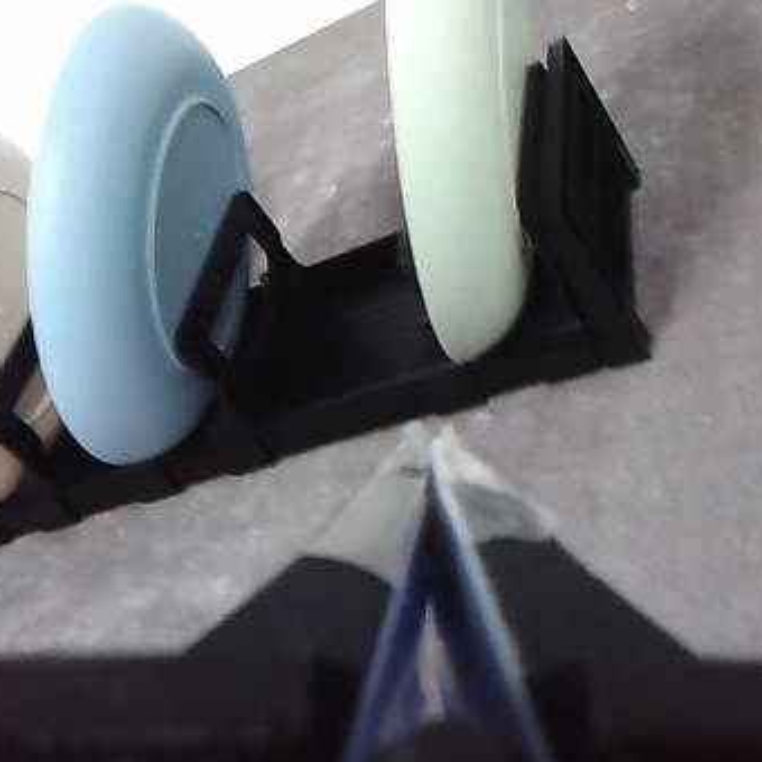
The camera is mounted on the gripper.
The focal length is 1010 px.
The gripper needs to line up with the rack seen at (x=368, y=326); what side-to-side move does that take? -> 3.0cm left
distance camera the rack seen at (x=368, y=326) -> 48.1cm
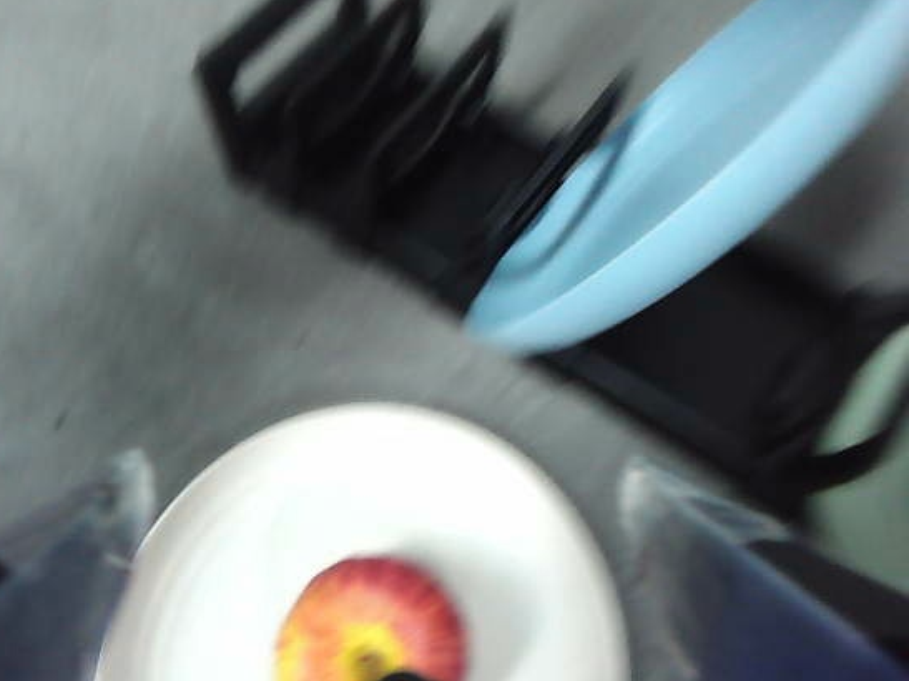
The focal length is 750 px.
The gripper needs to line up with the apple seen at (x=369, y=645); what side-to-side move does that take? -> 0.7cm left
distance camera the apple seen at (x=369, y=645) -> 24.7cm
